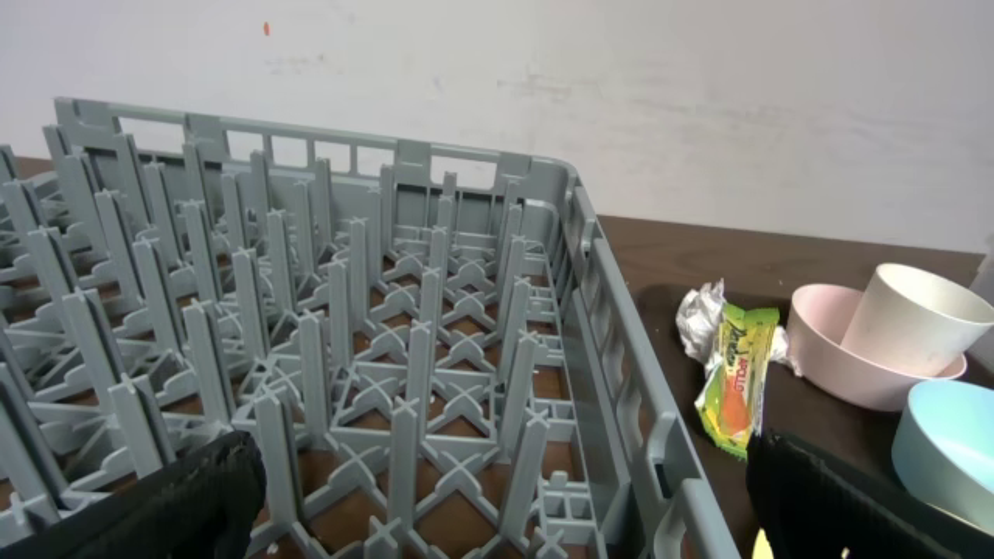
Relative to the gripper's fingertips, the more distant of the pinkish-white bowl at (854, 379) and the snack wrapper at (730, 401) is the pinkish-white bowl.
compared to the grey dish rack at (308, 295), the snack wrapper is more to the right in this shot.
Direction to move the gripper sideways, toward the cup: right.
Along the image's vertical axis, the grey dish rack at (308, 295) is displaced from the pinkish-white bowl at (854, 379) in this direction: up.
